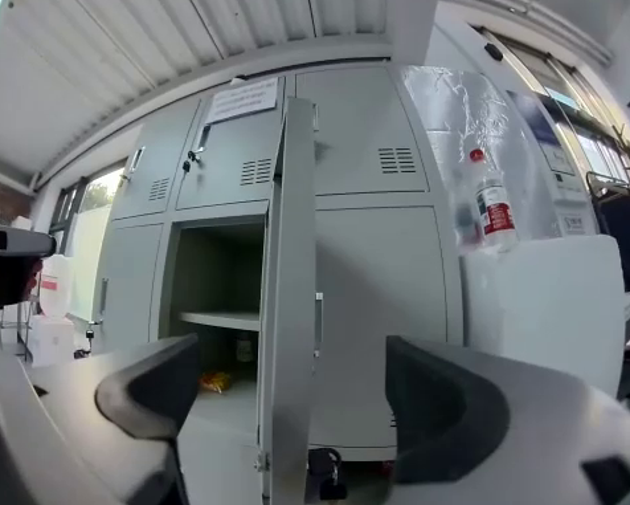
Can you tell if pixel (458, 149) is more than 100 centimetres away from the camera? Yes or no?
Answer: no
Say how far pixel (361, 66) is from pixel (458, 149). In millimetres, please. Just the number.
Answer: 352
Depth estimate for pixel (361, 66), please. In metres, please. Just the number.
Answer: 0.445
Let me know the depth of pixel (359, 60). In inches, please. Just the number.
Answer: 41.9
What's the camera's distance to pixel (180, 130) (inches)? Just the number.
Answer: 18.5
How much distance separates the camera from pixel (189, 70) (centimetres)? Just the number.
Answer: 108.5
